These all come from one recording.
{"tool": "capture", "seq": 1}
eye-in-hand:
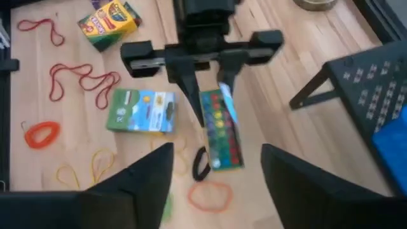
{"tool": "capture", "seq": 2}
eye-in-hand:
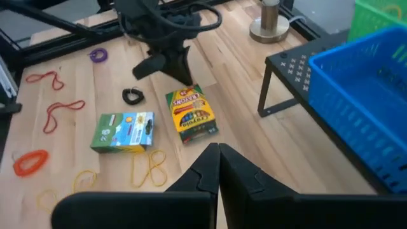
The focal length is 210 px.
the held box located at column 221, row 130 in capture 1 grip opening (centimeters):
2.9
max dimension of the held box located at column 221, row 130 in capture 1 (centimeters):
8.4
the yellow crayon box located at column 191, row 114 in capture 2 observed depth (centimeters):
35.8
